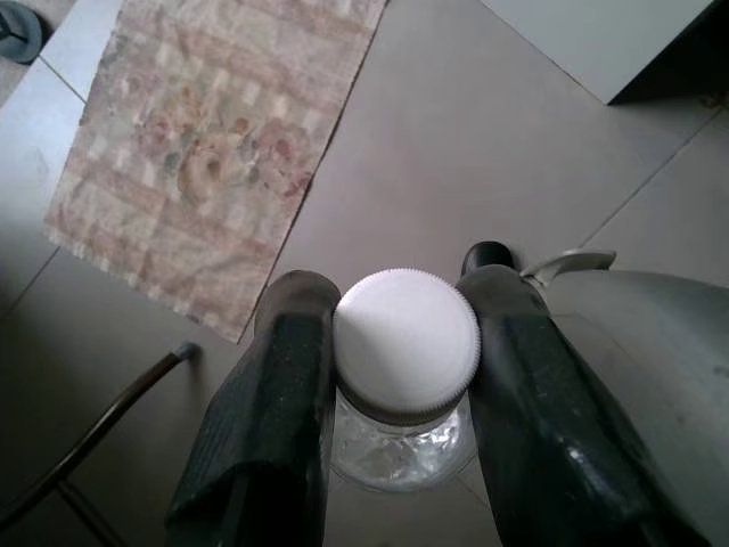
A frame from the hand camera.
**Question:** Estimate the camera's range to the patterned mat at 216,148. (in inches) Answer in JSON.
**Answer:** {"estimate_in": 27.3}

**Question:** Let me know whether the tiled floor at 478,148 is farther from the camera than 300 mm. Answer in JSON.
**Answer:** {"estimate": true}

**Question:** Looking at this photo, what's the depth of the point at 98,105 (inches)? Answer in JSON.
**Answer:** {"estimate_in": 28.8}

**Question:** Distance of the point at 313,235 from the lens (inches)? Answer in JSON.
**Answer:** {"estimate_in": 26.4}

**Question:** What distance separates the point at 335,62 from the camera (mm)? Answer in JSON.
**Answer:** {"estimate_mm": 654}

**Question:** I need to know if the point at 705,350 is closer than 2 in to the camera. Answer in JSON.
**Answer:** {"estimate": false}

